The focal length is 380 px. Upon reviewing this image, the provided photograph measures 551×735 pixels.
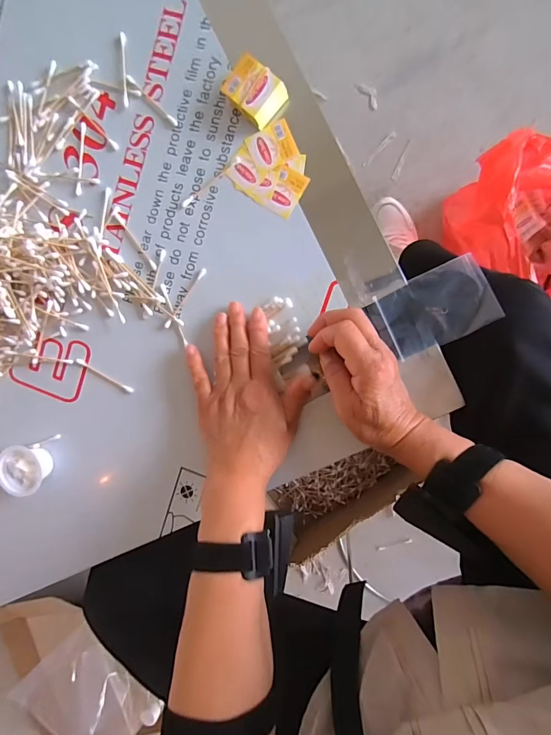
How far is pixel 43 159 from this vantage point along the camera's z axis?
1.327 ft

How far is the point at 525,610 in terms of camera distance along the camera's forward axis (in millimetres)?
285

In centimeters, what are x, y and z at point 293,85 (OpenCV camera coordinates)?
(1.7, -26.6, 35.7)

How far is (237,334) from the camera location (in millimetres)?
371

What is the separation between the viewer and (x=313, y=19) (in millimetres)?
773

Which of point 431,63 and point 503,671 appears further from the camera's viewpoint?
point 431,63

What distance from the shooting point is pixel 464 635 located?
0.27 m

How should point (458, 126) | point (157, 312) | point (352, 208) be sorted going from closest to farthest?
point (352, 208) → point (157, 312) → point (458, 126)

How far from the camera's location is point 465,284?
0.34 m

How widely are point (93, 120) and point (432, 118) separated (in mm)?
665

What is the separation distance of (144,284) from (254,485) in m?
0.23

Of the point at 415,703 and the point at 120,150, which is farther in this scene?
the point at 120,150

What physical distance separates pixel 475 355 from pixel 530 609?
20.2cm

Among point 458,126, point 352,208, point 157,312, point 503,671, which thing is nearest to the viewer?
point 503,671

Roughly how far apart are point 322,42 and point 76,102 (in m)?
0.62

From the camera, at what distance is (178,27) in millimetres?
376

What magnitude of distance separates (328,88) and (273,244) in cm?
63.0

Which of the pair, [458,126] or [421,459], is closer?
[421,459]

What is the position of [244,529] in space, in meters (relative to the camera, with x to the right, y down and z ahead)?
(-0.026, 0.134, 0.314)

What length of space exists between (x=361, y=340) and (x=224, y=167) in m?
0.23

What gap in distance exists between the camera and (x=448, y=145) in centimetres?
75.9

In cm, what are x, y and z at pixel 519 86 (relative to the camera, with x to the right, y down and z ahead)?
(48.3, -55.6, 74.6)

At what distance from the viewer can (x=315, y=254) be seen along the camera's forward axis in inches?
14.55
